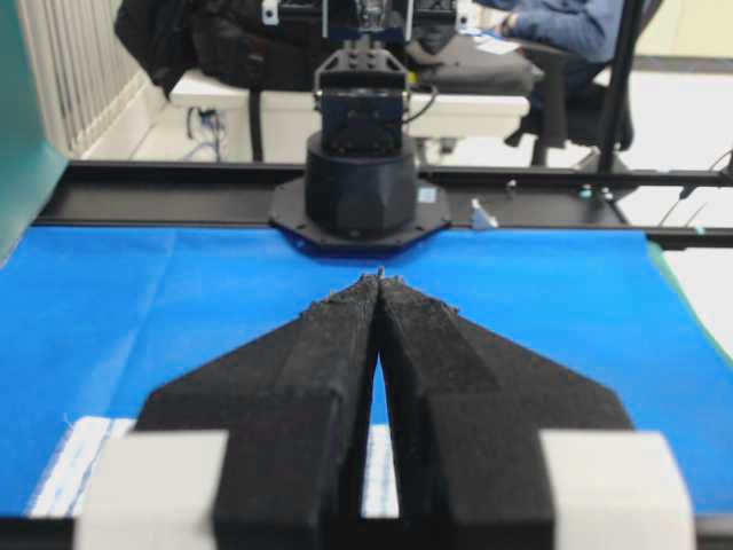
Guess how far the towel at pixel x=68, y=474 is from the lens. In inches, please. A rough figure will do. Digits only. 20
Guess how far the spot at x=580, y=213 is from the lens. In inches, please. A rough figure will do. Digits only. 35
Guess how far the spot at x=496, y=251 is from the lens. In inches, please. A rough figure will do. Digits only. 32
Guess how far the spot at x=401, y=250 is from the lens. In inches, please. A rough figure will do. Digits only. 32
